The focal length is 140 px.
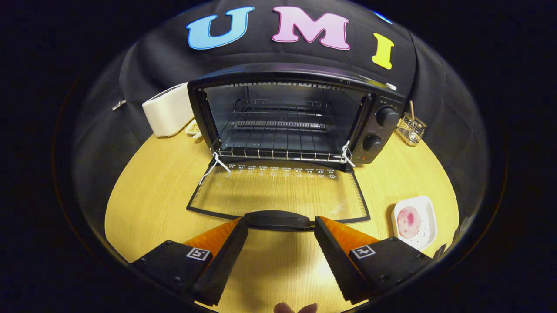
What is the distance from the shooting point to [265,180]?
246 mm

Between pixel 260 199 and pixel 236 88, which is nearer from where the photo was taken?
pixel 260 199

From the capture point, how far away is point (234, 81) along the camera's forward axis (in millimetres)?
143

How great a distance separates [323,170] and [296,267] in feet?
0.659

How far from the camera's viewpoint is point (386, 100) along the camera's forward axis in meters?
0.143

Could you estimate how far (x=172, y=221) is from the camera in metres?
0.177

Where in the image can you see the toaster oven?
(287,115)

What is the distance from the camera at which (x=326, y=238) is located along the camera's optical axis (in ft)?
0.333

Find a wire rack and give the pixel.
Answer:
(278, 134)

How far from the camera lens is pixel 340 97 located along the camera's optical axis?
9.85 inches

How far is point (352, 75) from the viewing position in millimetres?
163

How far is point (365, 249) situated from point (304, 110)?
0.384 m

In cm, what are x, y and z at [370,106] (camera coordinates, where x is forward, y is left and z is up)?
(16.0, -12.6, 9.1)

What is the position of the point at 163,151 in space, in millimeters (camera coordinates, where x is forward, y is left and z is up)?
(304, 338, 34)

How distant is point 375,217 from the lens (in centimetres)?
19.5

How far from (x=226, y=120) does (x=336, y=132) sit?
230 millimetres

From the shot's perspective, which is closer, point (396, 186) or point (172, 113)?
point (396, 186)

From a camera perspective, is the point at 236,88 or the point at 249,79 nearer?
the point at 249,79

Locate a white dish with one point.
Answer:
(424, 217)

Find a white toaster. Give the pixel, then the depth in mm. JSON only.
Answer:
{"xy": [167, 111], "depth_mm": 289}

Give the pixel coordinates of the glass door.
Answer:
(278, 191)

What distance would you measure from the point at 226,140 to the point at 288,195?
0.171m

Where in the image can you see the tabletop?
(156, 195)
